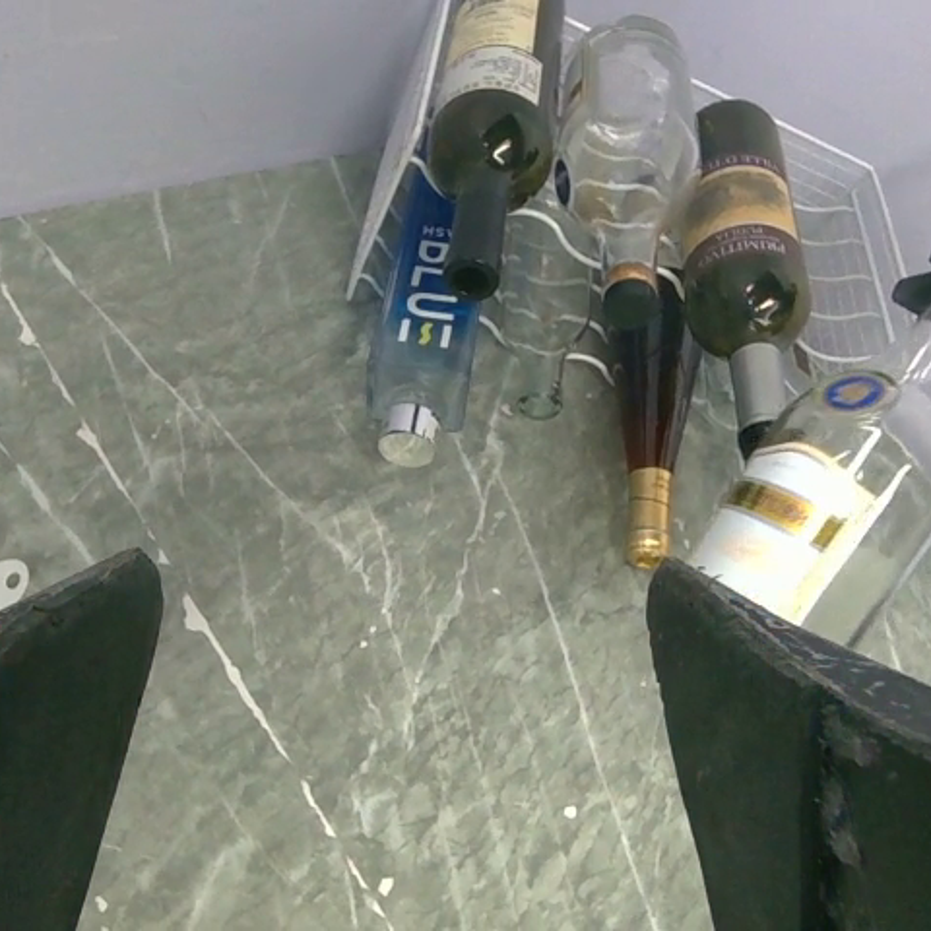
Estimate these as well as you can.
**If you crop this photo from the bottom edge upward, is the wine bottle seen at (495, 97) the last of the two to be cut away, compared with the blue-labelled bottle seen at (421, 353)?**
yes

**If each object's y is its pixel distance from the top edge of the image, which is nearer zero, the blue-labelled bottle seen at (421, 353) or the wine bottle seen at (495, 97)?**
the wine bottle

